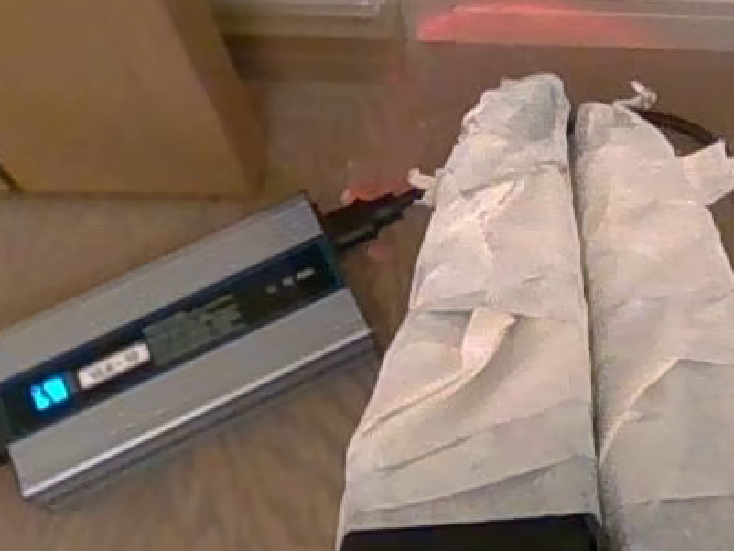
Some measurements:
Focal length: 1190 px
measured depth of the surface at (612, 21):
806 mm.
distance between the surface at (612, 21) and the surface at (387, 191):
195 mm.
lens-to-surface at (64, 231) distance:
827 mm.
camera range to the surface at (273, 403):
758 mm.
the surface at (145, 365) distance from viewpoint:
729 mm.
the surface at (154, 383) depth:
725 mm.
